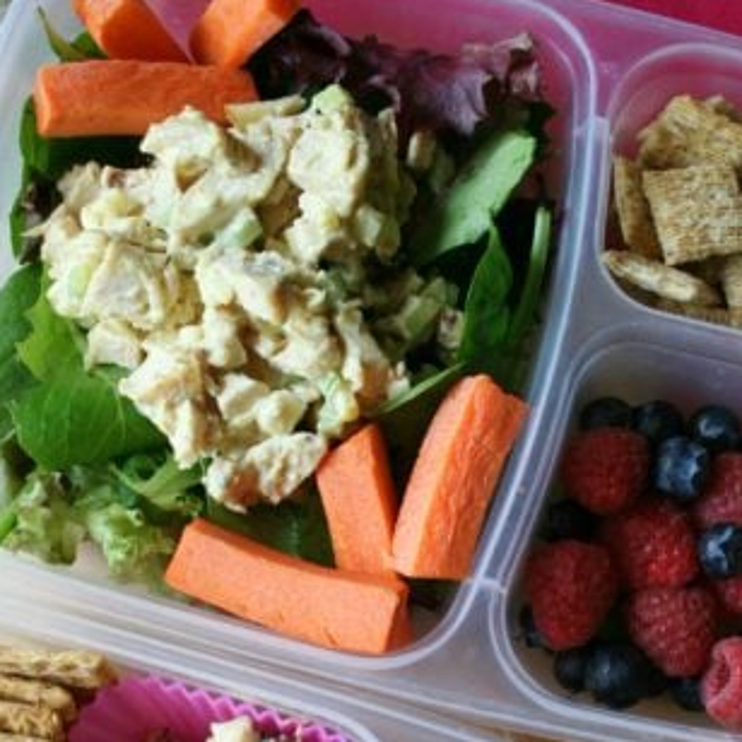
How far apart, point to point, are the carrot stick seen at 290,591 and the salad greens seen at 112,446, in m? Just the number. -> 0.048
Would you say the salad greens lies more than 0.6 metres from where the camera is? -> No
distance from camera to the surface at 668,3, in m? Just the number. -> 0.472
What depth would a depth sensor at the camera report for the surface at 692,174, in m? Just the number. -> 0.445
